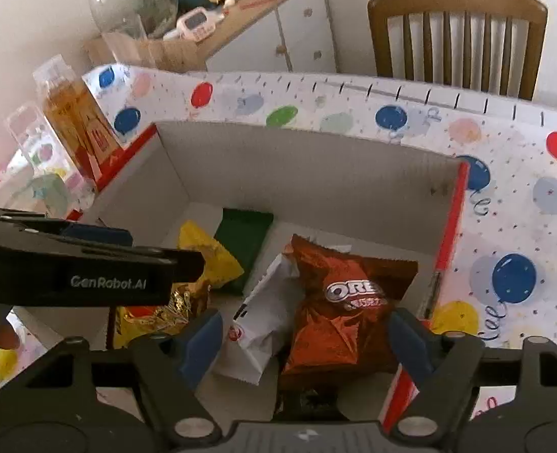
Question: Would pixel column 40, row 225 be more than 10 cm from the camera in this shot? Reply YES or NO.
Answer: YES

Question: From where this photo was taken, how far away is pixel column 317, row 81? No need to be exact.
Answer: 51 cm.

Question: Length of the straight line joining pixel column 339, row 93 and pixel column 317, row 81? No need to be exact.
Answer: That's roughly 5 cm.

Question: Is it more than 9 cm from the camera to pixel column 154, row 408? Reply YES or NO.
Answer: NO

